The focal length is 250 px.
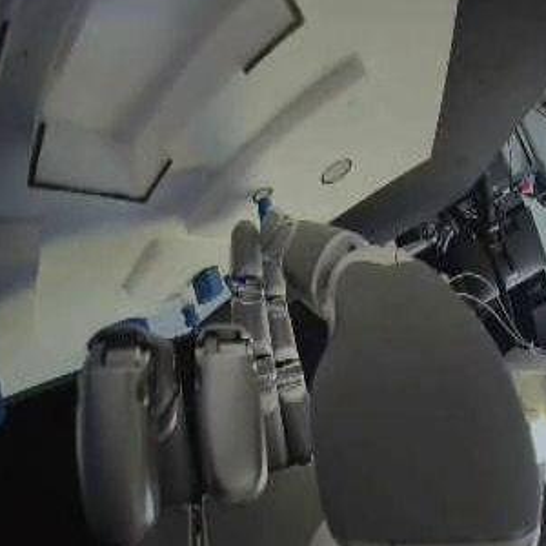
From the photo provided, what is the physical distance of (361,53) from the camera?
3.33 inches

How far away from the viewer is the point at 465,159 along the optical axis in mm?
256

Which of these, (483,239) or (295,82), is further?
(483,239)

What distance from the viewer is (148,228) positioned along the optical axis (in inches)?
4.89

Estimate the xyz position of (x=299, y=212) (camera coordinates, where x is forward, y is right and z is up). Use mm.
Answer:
(189, 20, 38)

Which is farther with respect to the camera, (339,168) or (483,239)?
(483,239)

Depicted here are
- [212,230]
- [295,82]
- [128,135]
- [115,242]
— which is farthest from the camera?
[212,230]

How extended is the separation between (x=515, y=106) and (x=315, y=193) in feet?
0.782

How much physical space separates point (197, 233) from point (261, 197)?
1.71 inches

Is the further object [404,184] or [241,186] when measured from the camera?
[404,184]

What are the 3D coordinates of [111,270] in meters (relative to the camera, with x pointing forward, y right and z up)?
(0.135, -0.098, 0.004)

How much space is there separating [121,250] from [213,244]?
0.208 feet

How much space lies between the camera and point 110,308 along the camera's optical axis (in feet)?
0.564

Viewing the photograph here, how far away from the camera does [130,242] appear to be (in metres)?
0.125

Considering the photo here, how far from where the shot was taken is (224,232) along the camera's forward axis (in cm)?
16.4

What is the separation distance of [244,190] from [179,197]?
3.5cm

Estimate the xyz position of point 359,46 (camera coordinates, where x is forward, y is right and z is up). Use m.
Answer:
(0.081, 0.030, 0.075)

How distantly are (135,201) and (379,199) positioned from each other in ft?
0.850

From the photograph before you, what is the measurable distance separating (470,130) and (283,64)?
227 mm

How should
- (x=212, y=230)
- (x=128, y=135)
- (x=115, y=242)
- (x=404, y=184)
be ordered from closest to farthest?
1. (x=128, y=135)
2. (x=115, y=242)
3. (x=212, y=230)
4. (x=404, y=184)

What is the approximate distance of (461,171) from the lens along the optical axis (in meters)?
0.299

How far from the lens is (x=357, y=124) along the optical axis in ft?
0.408

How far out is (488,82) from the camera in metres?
0.120
